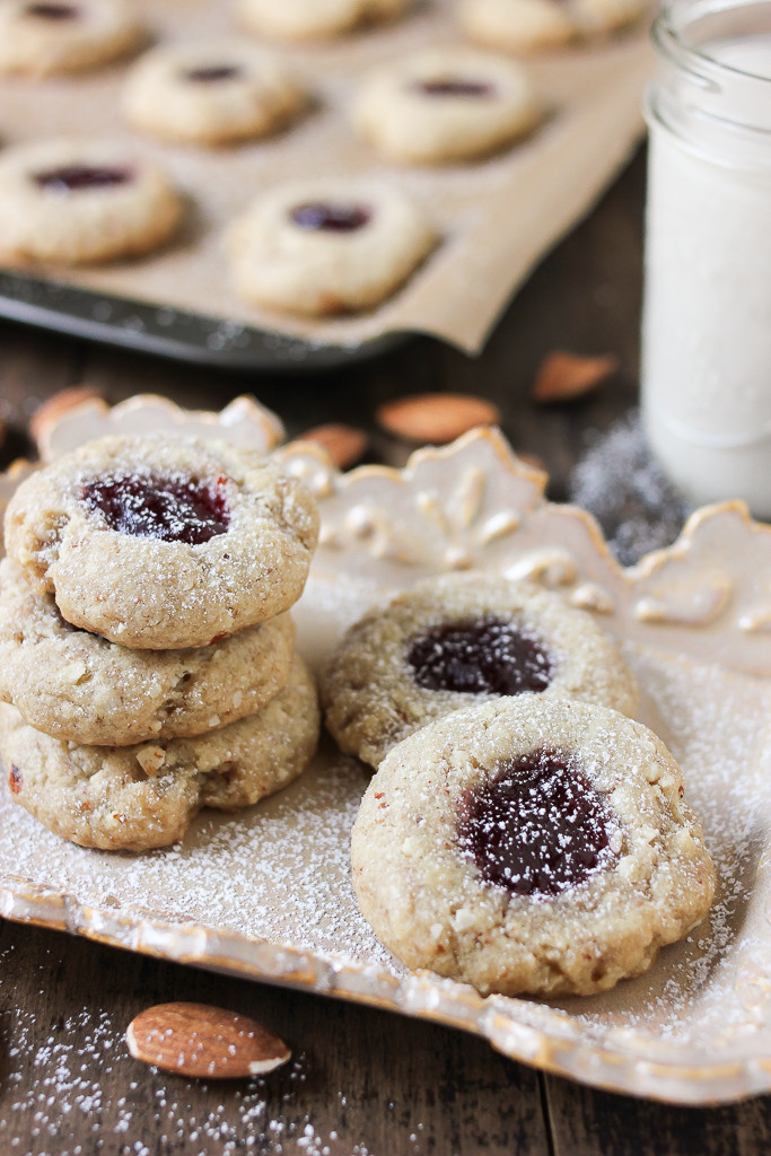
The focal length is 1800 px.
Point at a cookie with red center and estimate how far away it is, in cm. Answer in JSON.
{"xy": [532, 850], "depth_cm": 25.5}
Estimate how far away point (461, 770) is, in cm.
26.2
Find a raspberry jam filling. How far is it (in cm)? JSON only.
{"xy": [537, 825], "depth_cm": 25.7}
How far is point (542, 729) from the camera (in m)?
0.267
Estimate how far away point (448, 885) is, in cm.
25.2
